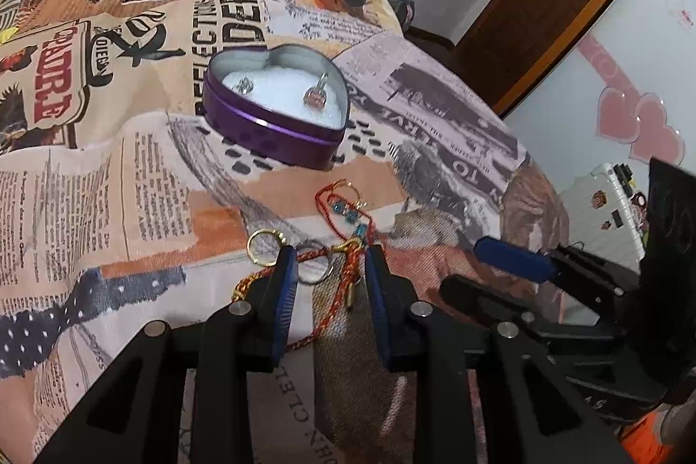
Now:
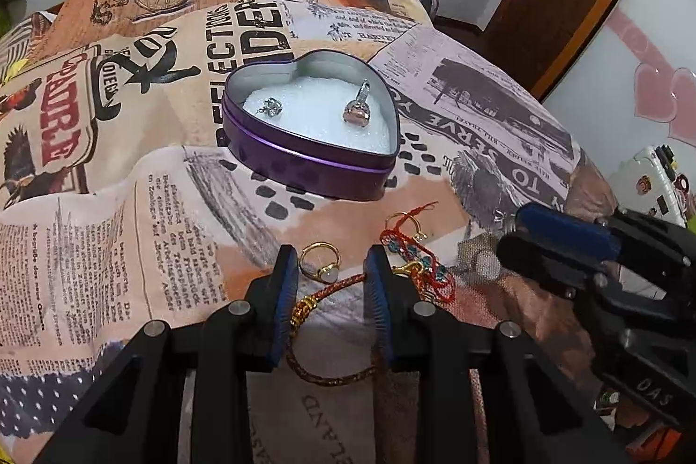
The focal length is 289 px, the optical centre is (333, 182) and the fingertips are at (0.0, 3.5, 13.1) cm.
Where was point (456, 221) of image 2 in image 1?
[395, 196]
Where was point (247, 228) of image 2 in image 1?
[215, 178]
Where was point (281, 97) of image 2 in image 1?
[254, 79]
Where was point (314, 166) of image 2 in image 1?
[275, 134]
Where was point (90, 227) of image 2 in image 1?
[76, 177]
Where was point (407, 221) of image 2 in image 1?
[350, 190]
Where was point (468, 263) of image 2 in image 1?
[403, 231]
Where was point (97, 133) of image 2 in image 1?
[89, 97]
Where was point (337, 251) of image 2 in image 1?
[289, 203]
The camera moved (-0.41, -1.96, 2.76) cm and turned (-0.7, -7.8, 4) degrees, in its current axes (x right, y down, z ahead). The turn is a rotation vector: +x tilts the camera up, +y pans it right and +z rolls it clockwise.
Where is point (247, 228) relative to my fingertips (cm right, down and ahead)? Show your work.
In image 1: (215, 178)
Lens distortion: small
With the camera's turn undone = (215, 178) rotated by (0.7, 7.8, -4) degrees = (259, 181)
Disparity in y = 181 - 228 = -47 px
Pixels from centre = 181 - 182 = -1 px
Depth = (focal length * move down - pixels from centre * move ahead) / disparity = (289 * (-1.96) - (-1) * 2.76) / (-47) = (-566.44 - (-2.76)) / (-47) = -563.68 / (-47) = 12.0 cm
Right of the camera ≈ -3.7 cm
Down from the camera ≈ 2.0 cm
Offset = (right, down, depth) - fingertips = (-3.7, 2.0, 12.0) - (0.0, 3.5, 13.1) = (-3.7, -1.5, -1.1) cm
Between the fingers? maybe
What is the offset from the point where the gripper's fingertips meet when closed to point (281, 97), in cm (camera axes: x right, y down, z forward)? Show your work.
In image 1: (254, 79)
Lens distortion: too large to triangulate
Depth ≈ 15.6 cm
Right of the camera ≈ -3.0 cm
Down from the camera ≈ -4.8 cm
Offset = (right, down, depth) - fingertips = (-3.0, -4.8, 15.6) - (0.0, 3.5, 13.1) = (-3.0, -8.3, 2.5) cm
Between the fingers? no
